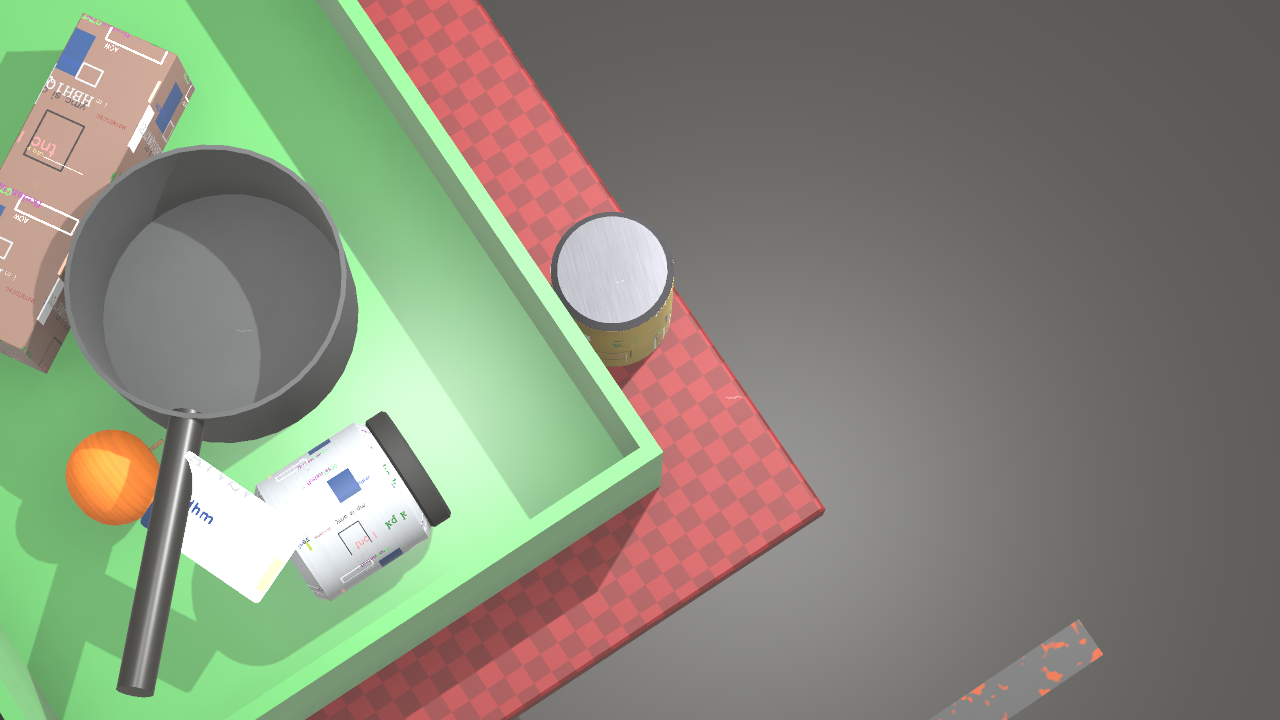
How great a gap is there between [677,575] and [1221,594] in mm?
847

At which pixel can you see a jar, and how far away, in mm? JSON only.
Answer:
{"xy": [355, 504], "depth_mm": 1546}

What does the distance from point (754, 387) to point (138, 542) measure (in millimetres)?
839

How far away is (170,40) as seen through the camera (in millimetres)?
1694

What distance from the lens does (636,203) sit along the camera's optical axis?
2.383 m

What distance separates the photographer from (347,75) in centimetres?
168.9

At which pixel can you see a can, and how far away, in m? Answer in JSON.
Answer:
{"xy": [616, 284], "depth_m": 1.550}

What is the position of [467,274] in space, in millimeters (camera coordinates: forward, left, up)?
(1662, 110, 55)

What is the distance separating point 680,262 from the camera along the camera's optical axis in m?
2.371

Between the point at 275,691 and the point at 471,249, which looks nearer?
the point at 275,691

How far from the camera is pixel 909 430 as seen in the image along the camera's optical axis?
2339 mm

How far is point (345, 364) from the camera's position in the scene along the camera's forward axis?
164.3cm

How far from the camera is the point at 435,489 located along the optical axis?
1.561 m

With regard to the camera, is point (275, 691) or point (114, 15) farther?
point (114, 15)

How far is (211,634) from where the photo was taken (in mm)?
1613

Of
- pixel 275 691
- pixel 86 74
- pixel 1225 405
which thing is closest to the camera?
pixel 275 691

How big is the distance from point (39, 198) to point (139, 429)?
0.158m

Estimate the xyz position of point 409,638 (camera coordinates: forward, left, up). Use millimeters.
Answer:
(1568, 139, -168)

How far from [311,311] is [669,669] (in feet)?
2.452
